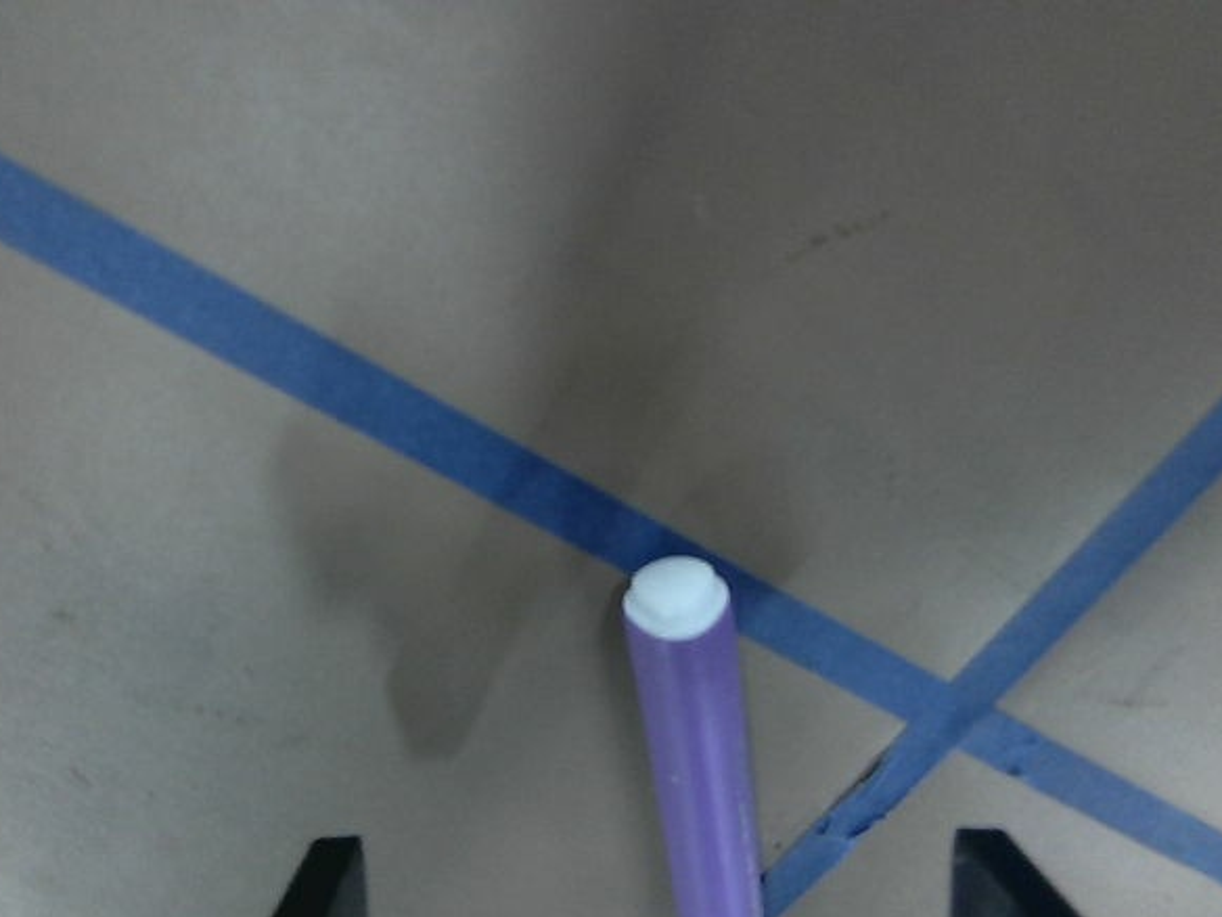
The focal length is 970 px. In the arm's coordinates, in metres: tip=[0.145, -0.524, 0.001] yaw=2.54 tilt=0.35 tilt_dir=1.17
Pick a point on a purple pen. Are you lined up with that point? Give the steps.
Purple pen: pixel (676, 606)
Where the gripper would land: (642, 801)
Error right in the image ~ 0.003 m
Error up in the image ~ 0.048 m
Image right, in the arm's axes = (cos(yaw), sin(yaw)) = (cos(2.54), sin(2.54)) = (-0.824, 0.566)
Image up, in the arm's axes = (-sin(yaw), cos(yaw)) = (-0.566, -0.824)
Move = error right * image right + error up * image up = 0.003 * (-0.824, 0.566) + 0.048 * (-0.566, -0.824) = (-0.030, -0.038) m
Target = tip + move = (0.145, -0.524) + (-0.030, -0.038) = (0.115, -0.562) m
Distance to move = sqrt((-0.030)**2 + (-0.038)**2) = 0.048 m
Lined up (within 0.02 m)? 0.048 >= 0.02, so no
